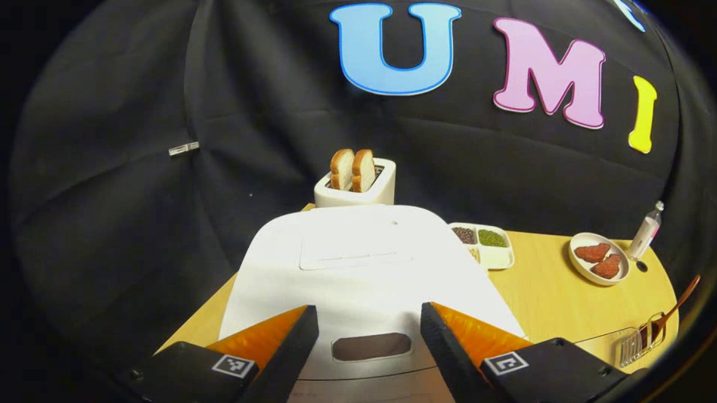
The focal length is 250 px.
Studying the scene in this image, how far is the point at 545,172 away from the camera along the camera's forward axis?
1.595 ft

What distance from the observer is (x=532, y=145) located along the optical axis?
1.539 feet

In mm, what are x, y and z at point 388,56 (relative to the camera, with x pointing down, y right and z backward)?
(-396, 70, -481)

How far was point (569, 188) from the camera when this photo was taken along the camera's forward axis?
1.573ft

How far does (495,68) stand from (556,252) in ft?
1.754

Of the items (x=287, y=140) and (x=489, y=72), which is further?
(x=287, y=140)

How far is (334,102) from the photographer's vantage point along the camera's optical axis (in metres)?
0.570

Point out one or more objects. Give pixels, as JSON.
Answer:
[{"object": "rice cooker", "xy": [361, 277]}]

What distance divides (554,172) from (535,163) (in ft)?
0.225

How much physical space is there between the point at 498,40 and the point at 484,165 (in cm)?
37.6

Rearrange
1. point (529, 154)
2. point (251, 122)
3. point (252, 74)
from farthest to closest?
point (251, 122) > point (252, 74) > point (529, 154)

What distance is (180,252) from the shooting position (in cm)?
63.9

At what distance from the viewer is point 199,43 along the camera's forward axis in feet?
1.623

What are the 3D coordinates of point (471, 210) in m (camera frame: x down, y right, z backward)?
(0.029, 0.311, -0.613)

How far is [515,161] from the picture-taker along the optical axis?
0.505m

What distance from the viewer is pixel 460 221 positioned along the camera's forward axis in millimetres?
638

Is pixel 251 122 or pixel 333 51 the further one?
pixel 251 122

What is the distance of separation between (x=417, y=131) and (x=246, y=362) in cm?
58.3
